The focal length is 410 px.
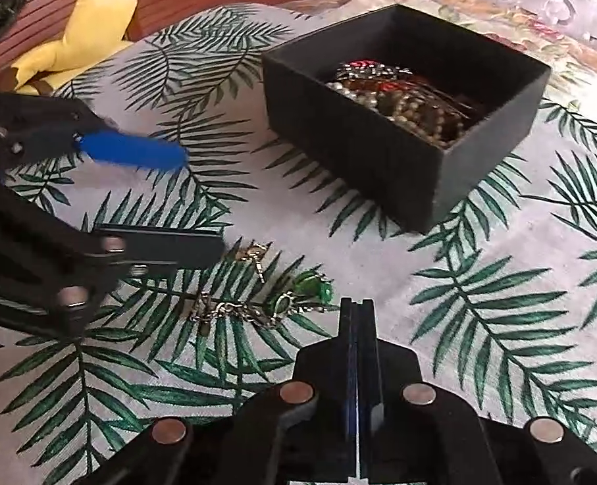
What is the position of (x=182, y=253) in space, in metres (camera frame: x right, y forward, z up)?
(-0.045, 0.154, -0.005)

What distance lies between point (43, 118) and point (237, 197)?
115mm

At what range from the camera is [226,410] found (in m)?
0.15

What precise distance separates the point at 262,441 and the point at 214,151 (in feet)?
0.69

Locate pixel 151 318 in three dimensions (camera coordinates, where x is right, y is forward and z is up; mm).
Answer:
(-71, 182, -36)

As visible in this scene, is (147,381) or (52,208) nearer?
(147,381)

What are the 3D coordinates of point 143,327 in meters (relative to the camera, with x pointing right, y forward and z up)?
(-0.074, 0.180, -0.040)

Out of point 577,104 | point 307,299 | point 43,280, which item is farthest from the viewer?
point 577,104

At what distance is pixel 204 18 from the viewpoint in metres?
0.41

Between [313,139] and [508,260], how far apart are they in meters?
0.12

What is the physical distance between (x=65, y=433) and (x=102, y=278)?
0.295 feet

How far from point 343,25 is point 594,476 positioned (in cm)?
26.6

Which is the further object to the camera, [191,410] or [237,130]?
[237,130]

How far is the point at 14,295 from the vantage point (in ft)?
0.34

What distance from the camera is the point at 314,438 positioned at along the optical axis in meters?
0.07

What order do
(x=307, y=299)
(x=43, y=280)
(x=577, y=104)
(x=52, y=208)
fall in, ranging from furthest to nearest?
1. (x=577, y=104)
2. (x=52, y=208)
3. (x=307, y=299)
4. (x=43, y=280)

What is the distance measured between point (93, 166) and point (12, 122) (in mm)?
111

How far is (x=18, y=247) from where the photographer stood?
0.351ft

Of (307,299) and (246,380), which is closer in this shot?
(246,380)

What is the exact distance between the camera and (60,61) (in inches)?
20.55

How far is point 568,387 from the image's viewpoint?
139 mm

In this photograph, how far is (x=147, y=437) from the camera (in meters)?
0.07

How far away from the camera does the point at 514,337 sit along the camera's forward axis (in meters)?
0.16
